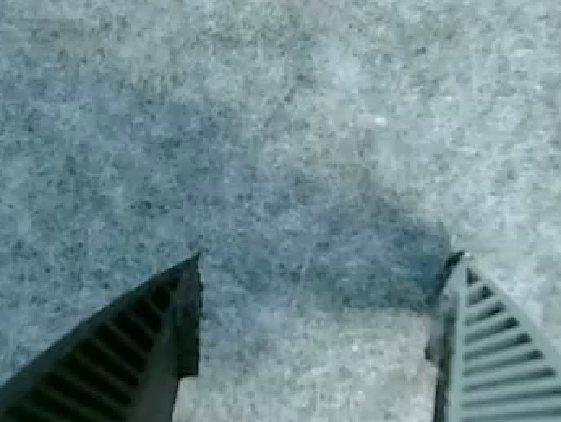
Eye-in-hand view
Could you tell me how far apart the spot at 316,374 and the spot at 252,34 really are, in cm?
Roughly 7 cm.
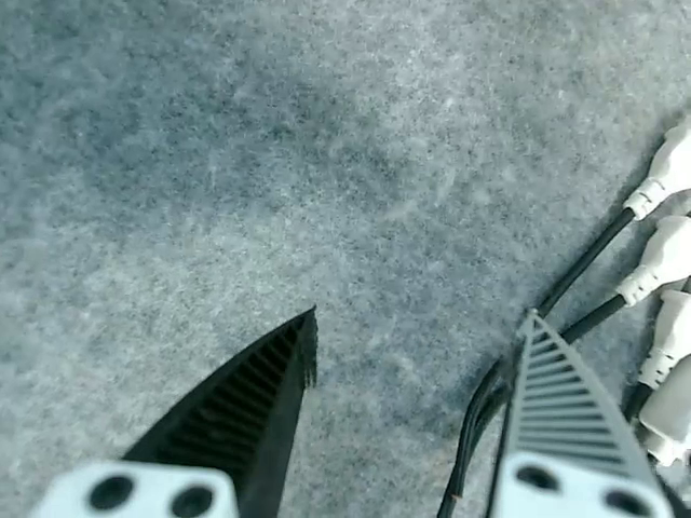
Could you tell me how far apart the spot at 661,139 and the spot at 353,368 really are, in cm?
Roughly 17 cm.
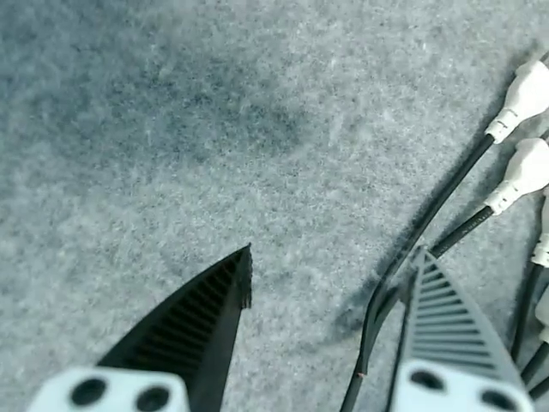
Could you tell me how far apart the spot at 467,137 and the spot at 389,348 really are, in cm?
Roughly 13 cm.
